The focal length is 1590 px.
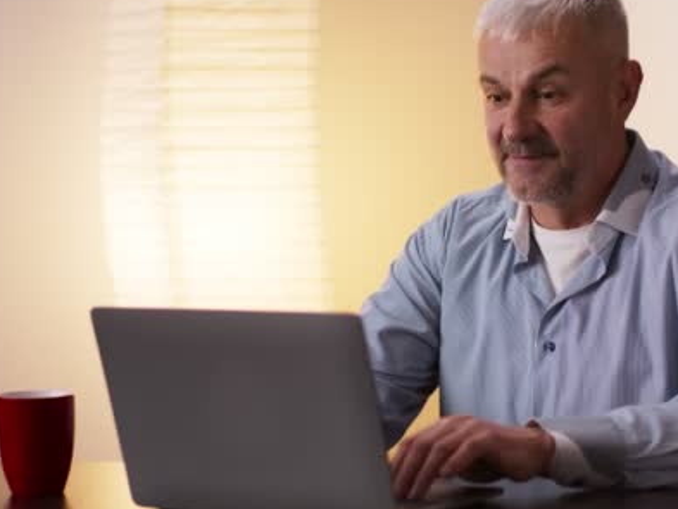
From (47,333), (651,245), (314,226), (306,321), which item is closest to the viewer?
(306,321)

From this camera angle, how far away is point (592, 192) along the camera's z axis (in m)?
1.98

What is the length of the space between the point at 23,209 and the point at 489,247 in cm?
159

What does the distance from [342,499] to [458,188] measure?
2038 millimetres

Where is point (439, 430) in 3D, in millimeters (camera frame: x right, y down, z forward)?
(89, 156, 1409)

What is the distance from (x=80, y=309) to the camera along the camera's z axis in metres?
3.36

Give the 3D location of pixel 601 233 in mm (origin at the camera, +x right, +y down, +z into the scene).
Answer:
(317, -25, 1916)

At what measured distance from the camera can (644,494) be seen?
1461 mm

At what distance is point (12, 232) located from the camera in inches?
132

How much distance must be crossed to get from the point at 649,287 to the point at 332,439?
68 cm

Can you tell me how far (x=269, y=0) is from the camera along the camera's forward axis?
112 inches

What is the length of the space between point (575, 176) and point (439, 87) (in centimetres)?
139

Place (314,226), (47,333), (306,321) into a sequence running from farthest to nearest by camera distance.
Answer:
(47,333) → (314,226) → (306,321)

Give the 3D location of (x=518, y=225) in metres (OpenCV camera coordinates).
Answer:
(0.23, -0.04, 2.01)

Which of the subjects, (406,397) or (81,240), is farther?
(81,240)

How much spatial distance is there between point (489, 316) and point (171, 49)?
1109 mm

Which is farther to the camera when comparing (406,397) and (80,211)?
(80,211)

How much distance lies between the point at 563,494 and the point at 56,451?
497 millimetres

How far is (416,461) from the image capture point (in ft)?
4.59

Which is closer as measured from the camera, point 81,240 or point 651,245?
point 651,245

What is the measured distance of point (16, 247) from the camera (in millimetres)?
3365

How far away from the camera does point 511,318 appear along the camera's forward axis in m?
1.95

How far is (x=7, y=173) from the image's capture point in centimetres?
336
